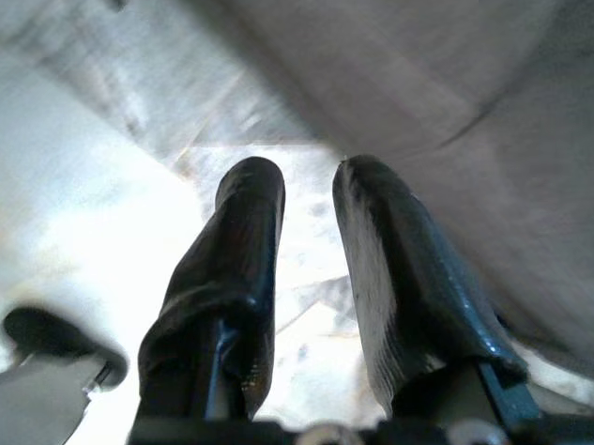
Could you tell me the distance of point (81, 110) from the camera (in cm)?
60.6

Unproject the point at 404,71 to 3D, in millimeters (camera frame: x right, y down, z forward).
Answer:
(105, -147, 371)

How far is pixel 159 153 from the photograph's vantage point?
2.123 feet

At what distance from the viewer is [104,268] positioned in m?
0.629

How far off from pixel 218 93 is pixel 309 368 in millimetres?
572

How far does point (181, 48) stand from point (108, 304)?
43.8 centimetres

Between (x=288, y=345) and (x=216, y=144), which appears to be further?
(x=288, y=345)

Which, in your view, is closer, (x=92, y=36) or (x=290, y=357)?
(x=92, y=36)

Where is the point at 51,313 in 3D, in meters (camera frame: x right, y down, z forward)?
(-0.385, 0.142, 0.599)

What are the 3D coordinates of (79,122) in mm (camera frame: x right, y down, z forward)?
(-347, -159, 606)

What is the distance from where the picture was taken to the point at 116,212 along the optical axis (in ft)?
2.071

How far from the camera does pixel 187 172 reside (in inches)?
26.10

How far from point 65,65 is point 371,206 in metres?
0.685

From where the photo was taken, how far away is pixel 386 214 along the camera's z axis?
69 millimetres

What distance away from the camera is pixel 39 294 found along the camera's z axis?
1.950 feet

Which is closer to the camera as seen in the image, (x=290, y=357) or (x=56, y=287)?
(x=56, y=287)

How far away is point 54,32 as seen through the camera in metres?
0.582

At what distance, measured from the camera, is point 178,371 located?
0.071 m

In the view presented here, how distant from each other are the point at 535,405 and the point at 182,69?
67.5 centimetres

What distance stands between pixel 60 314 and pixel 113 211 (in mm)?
180

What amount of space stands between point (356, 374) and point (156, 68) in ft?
2.399
